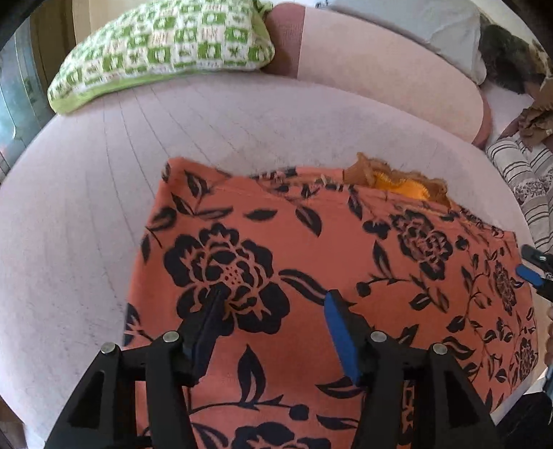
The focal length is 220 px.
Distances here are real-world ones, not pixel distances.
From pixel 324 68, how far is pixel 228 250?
1.698 feet

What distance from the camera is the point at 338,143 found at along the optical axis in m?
0.273

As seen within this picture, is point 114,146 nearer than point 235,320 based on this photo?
No

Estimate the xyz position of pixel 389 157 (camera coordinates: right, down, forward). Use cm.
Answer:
(16.3, -9.9, 27.9)

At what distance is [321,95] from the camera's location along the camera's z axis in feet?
1.227

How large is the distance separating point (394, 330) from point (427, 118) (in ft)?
2.039

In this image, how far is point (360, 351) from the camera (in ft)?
0.227

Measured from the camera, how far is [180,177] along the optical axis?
0.159m

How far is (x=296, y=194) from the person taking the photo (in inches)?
7.18

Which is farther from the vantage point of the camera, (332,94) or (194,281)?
(332,94)

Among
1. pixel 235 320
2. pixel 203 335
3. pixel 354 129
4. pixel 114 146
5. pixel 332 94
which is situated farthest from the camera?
pixel 332 94

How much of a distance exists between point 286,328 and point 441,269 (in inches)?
5.99

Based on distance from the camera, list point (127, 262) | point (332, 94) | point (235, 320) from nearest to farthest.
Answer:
point (235, 320), point (127, 262), point (332, 94)

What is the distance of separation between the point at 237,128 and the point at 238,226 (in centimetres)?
16.4

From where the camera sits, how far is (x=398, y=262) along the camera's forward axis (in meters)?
0.155

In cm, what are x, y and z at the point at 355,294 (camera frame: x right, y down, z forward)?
(5.2, 4.6, 13.4)

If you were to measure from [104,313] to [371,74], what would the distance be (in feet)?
2.133

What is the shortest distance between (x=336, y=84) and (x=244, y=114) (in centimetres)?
32.2

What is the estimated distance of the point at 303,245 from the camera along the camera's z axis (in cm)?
15.2

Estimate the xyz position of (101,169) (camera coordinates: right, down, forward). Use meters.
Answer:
(-0.204, -0.069, 0.193)

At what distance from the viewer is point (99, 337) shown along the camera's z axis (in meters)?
0.102

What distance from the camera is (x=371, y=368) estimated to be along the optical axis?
61 millimetres

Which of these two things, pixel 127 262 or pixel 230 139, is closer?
pixel 127 262
